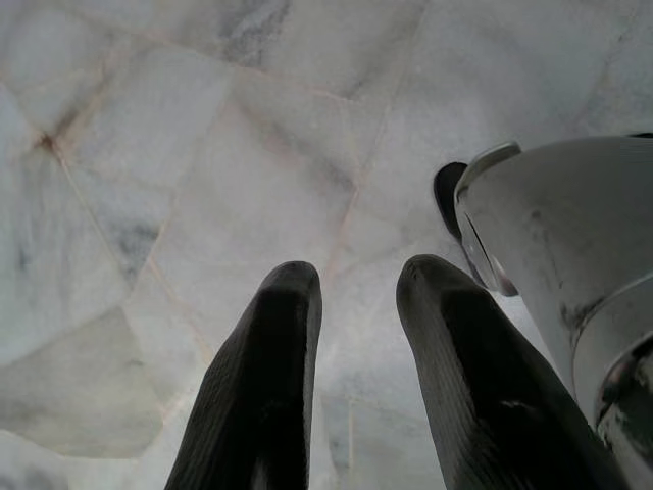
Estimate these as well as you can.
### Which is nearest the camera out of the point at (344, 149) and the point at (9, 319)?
point at (344, 149)

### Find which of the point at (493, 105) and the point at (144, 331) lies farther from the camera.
point at (144, 331)

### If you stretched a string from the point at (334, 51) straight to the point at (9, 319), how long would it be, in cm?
76.0

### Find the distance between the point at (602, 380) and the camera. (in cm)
10.7

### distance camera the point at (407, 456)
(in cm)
67.1

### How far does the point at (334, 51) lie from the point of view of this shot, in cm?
63.7

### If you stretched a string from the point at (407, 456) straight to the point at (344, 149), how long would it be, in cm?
50.5

